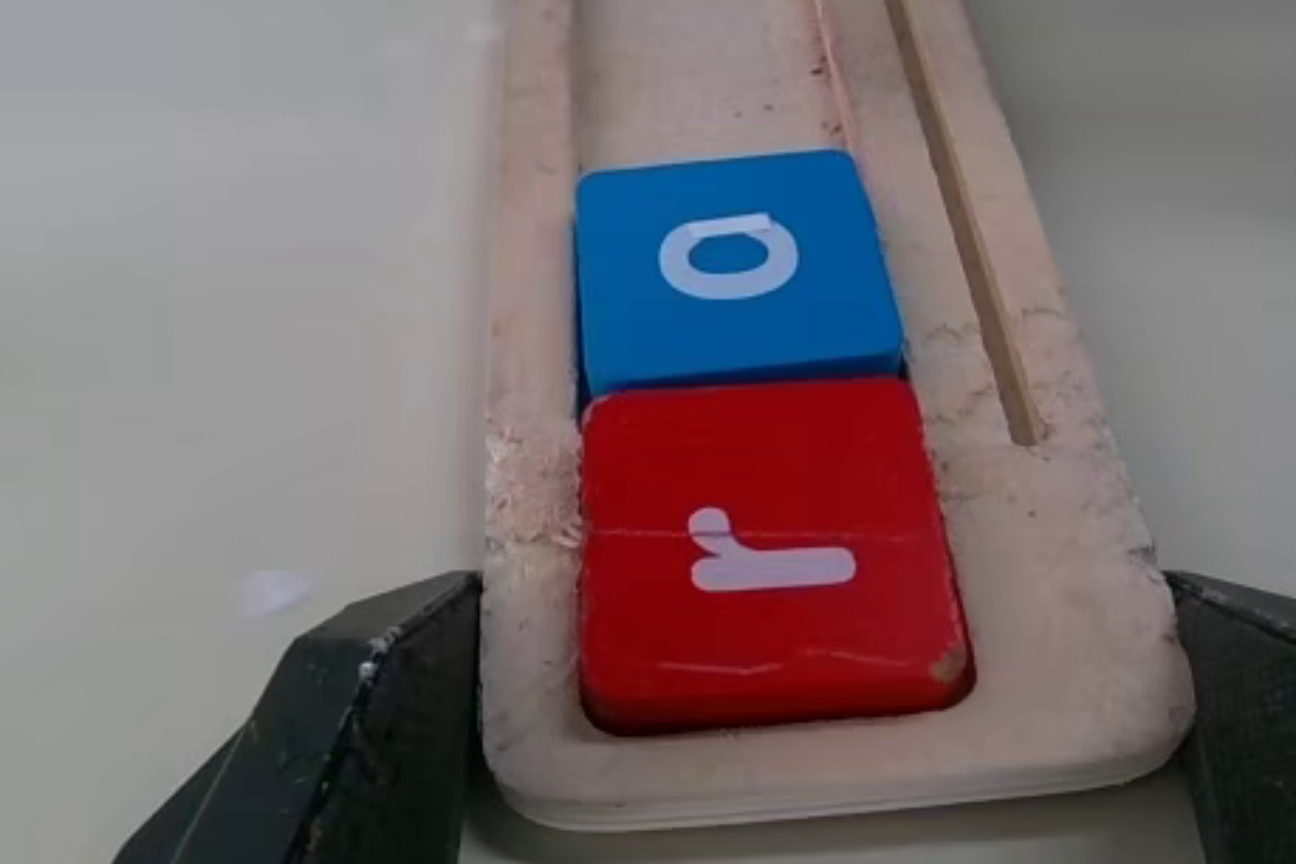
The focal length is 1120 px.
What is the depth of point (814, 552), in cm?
9.5
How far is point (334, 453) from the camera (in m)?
0.119
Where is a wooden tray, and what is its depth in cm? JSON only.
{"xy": [746, 1], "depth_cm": 15.6}
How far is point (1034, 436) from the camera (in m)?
0.108
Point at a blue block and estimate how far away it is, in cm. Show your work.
Position in the image: (732, 269)
Opposite edges: (579, 281), (881, 260)
Span in the image = √((881 - 579)² + (281 - 260)²) = 303 px
Physical span ≈ 3.1 cm
Distance from the camera = focal length × physical span / span in the image = 1120 × 3.1 / 303 = 11.5 cm
